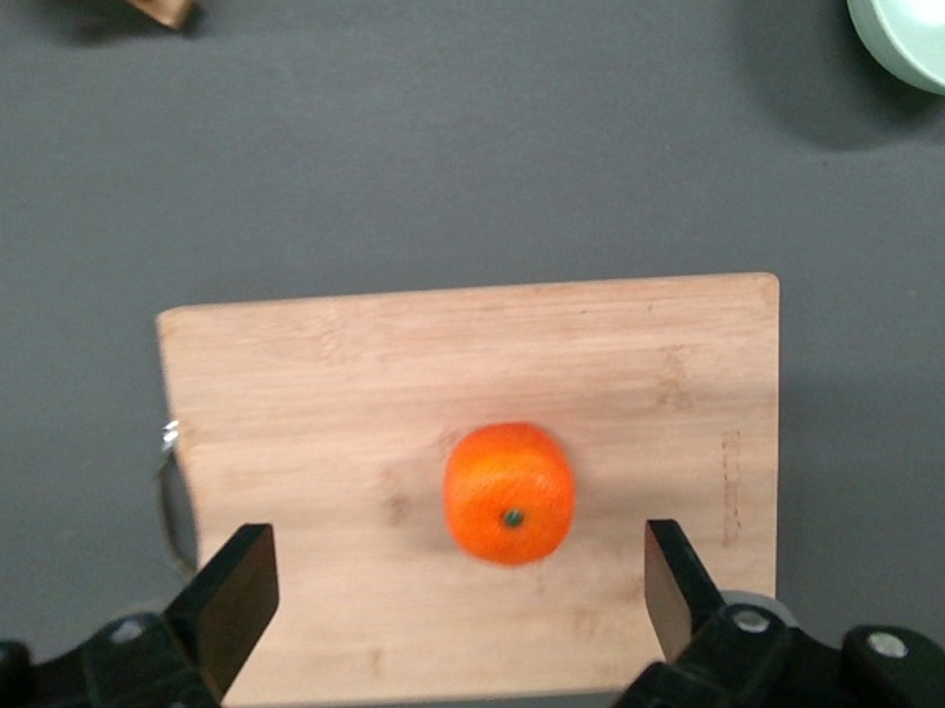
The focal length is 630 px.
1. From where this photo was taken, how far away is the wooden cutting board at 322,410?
34.5 cm or so.
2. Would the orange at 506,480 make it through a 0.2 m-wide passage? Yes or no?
yes
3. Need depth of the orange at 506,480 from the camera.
Looks like 29.5 cm.
